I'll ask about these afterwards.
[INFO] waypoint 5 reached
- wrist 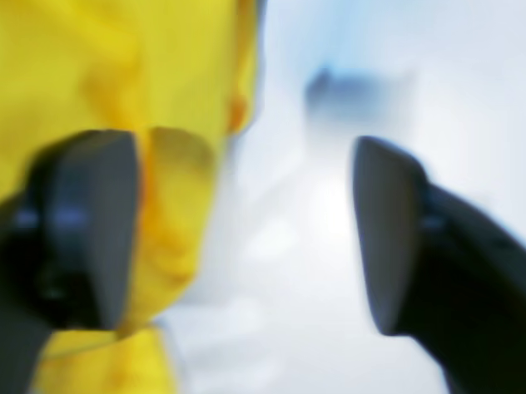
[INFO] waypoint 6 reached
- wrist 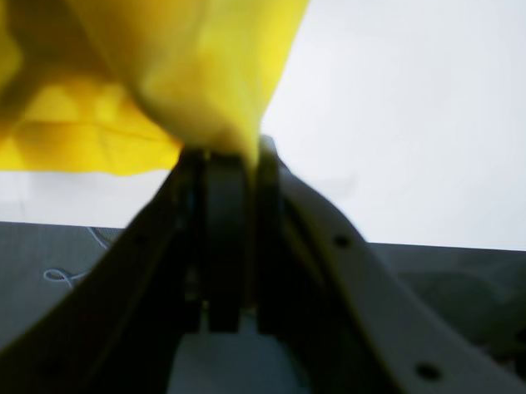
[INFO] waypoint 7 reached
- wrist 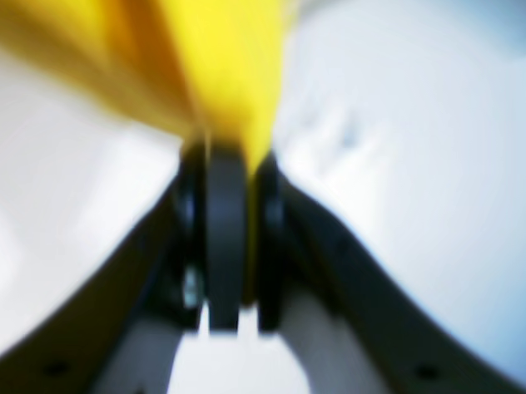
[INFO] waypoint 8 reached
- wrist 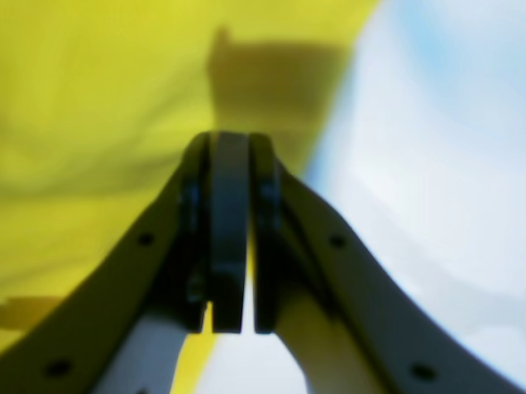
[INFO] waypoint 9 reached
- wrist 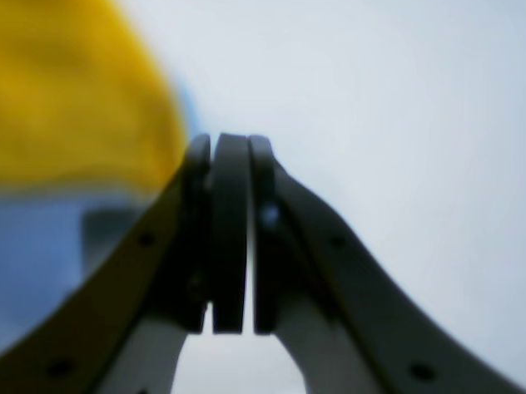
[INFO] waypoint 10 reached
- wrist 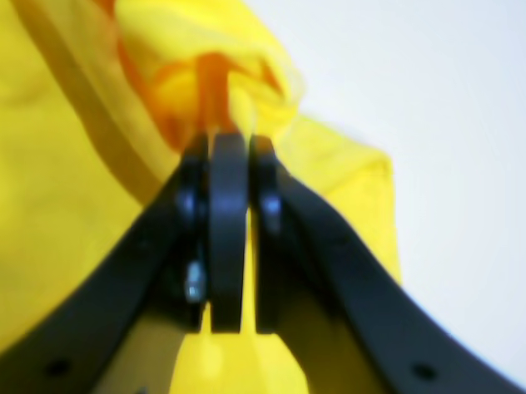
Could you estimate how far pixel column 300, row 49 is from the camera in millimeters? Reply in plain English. It's roughly 208mm from the lens.
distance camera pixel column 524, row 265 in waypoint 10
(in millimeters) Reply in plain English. It's 220mm away.
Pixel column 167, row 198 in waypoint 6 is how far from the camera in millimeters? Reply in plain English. Close to 91mm.
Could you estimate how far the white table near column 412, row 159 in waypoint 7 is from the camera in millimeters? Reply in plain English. Roughly 680mm.
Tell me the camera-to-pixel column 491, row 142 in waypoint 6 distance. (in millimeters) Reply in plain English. Depth: 202mm.
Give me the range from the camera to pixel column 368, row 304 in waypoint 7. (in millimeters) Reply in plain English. It's about 68mm away.
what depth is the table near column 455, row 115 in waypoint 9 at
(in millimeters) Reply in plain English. I'd say 187mm.
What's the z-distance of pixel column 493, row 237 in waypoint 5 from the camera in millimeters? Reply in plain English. About 76mm from the camera.
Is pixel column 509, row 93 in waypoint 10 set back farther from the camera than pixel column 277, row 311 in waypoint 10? yes
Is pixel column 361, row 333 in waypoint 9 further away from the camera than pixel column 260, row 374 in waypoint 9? no
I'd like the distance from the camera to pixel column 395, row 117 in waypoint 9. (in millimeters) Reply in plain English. The depth is 178mm.
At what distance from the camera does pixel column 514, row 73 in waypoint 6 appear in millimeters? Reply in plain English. 180mm.
